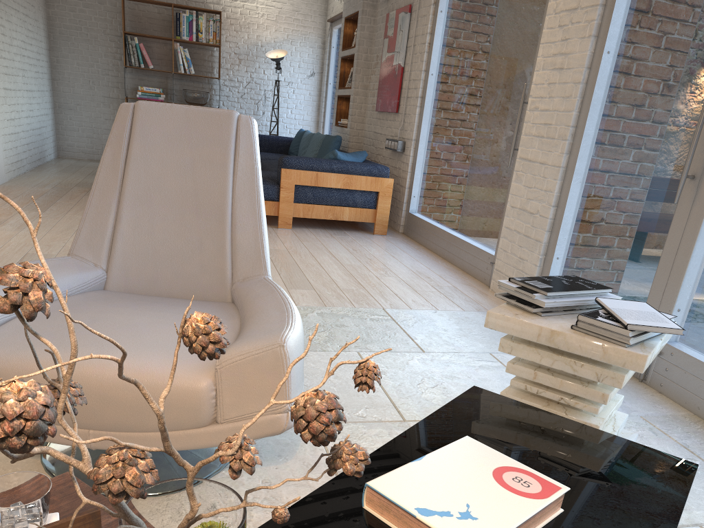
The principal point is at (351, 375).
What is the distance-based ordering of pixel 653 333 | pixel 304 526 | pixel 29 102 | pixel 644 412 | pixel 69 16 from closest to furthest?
1. pixel 304 526
2. pixel 653 333
3. pixel 644 412
4. pixel 29 102
5. pixel 69 16

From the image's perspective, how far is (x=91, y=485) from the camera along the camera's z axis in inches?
65.2

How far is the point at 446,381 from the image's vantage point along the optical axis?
265 cm

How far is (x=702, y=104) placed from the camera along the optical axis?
2.65 m

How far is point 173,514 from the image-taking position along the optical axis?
2.06ft

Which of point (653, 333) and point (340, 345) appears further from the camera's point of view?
point (340, 345)

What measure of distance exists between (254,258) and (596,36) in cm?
252

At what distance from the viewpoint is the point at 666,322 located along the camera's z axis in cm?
176

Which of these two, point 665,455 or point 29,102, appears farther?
point 29,102

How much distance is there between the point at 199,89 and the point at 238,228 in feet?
27.3

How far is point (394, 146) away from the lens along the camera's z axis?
236 inches

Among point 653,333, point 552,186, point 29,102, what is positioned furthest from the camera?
point 29,102

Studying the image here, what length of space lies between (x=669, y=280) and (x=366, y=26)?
18.1 feet

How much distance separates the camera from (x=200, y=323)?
0.42 m

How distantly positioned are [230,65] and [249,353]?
910cm

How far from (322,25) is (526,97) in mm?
6419

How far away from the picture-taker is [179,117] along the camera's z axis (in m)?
1.97

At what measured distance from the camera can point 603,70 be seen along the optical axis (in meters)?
3.22

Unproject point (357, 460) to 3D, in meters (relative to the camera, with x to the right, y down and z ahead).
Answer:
(0.01, 0.08, 0.55)

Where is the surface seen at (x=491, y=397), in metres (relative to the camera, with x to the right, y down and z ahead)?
(0.39, 0.06, 1.69)

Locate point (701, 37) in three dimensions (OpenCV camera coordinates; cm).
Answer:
(155, -150, 265)

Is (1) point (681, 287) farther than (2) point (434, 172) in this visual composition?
No

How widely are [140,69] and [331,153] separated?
4.83 m
